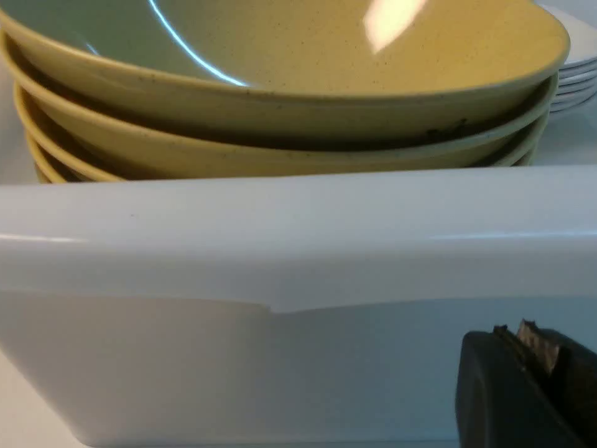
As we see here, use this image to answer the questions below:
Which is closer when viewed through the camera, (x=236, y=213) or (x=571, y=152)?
(x=236, y=213)

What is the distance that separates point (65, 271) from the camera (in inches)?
5.23

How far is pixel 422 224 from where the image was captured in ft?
0.426

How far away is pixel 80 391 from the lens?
8.33 inches

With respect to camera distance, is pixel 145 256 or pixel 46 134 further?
pixel 46 134

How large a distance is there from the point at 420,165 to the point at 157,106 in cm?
7.9

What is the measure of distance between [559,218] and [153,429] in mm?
181

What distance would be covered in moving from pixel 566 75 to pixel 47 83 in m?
0.335

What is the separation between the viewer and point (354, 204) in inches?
5.34

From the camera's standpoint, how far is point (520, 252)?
4.92 inches

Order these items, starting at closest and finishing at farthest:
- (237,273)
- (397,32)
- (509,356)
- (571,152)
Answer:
1. (509,356)
2. (237,273)
3. (397,32)
4. (571,152)

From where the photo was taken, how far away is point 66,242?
0.131 meters

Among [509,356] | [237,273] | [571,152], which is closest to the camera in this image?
[509,356]

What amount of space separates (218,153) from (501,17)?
171mm

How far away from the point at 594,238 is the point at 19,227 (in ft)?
0.432

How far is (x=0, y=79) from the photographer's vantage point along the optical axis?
0.721 feet

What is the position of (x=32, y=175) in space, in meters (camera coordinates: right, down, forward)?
(-0.104, -0.019, 0.221)

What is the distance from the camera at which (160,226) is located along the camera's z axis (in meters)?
0.133

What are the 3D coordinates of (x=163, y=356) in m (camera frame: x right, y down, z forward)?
(-0.047, 0.046, 0.193)

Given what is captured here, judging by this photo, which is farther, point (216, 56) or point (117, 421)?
point (216, 56)

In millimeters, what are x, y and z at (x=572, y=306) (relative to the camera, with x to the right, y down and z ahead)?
(84, 25, 173)

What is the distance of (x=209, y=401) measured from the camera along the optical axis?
215 millimetres

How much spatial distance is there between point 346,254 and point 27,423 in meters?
0.199
